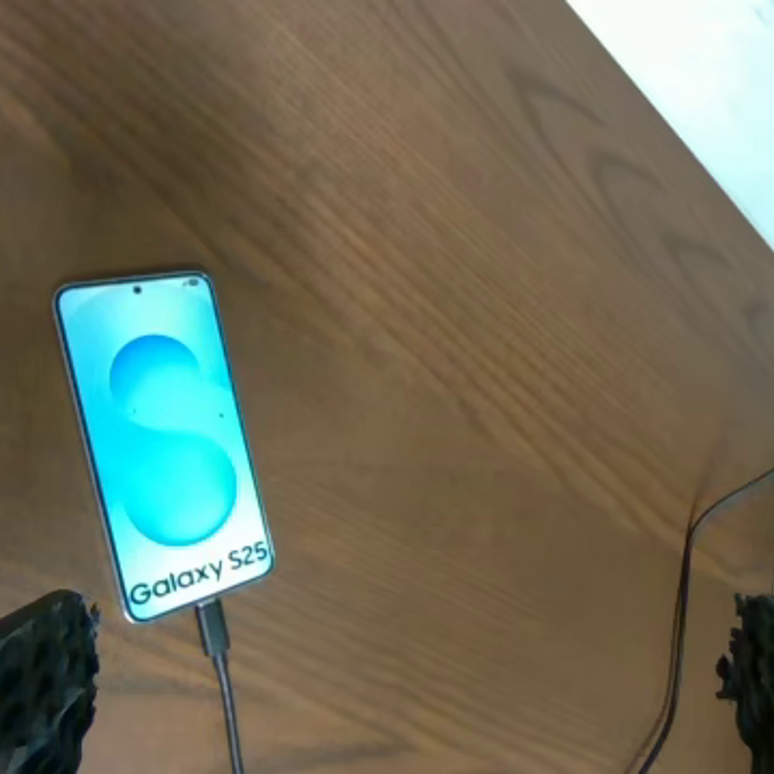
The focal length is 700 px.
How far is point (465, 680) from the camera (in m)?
0.405
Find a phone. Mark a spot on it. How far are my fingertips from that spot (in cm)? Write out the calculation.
Where the fingertips would meet: at (402, 635), depth ≈ 9.5 cm
Phone: at (138, 325), depth ≈ 30.4 cm
Ahead = object depth - fingertip depth = 30.4 - 9.5 = 20.9 cm
Right of the fingertips ≈ -11.7 cm
Down from the fingertips ≈ -6.1 cm
Total distance = sqrt(ahead^2 + right^2 + down^2) = sqrt(20.9^2 + (-11.7)^2 + (-6.1)^2) = 24.7 cm
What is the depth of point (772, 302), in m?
0.699
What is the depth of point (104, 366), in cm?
29.5
